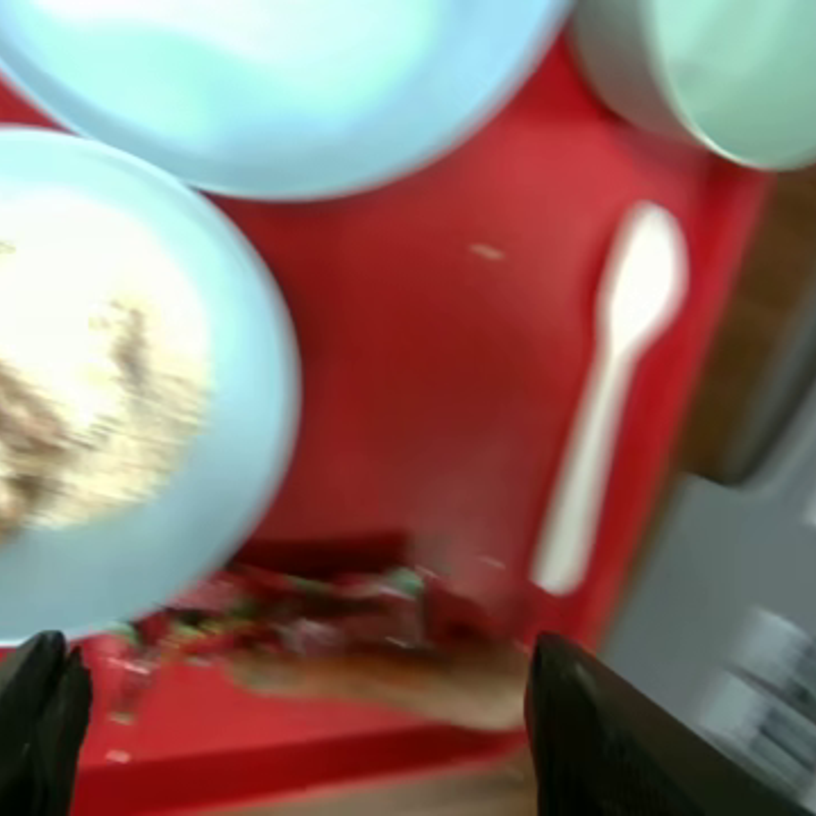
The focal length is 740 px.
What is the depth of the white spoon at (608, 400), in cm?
29.1
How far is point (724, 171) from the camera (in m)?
0.268
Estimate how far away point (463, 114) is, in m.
0.205
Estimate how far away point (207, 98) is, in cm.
19.3
